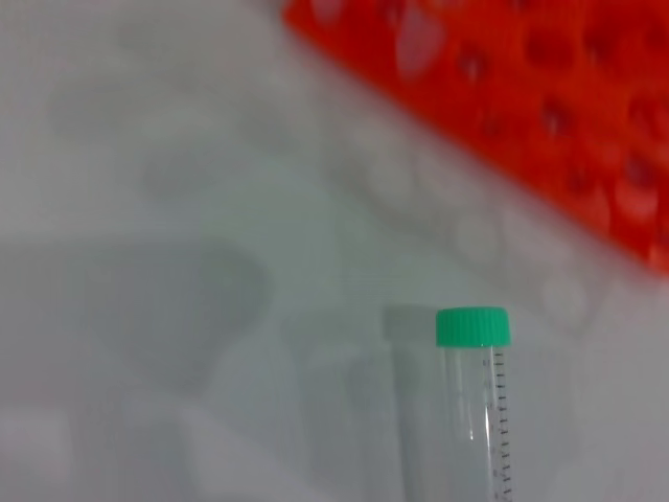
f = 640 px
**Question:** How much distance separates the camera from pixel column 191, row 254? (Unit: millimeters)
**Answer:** 223

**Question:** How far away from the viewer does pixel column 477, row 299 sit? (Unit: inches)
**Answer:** 9.2

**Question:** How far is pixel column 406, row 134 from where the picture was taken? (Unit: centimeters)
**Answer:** 24.7

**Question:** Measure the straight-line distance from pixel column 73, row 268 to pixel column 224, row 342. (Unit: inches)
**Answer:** 2.2

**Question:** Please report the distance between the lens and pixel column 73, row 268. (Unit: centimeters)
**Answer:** 21.7

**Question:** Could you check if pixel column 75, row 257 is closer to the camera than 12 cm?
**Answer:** no

